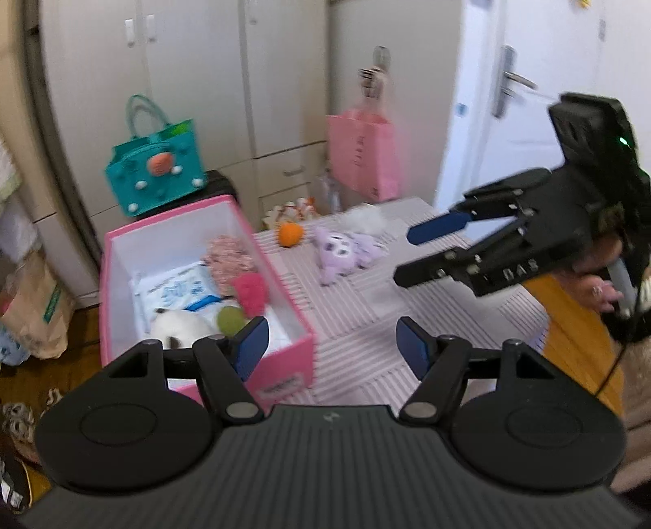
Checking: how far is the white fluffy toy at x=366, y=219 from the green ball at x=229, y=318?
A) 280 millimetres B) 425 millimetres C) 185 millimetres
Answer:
A)
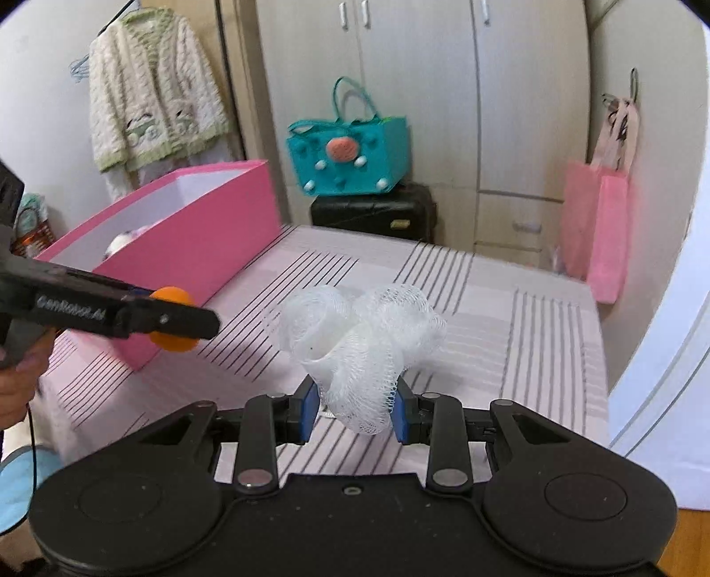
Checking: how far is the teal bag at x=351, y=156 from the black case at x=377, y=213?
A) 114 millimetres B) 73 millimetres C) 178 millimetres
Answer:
C)
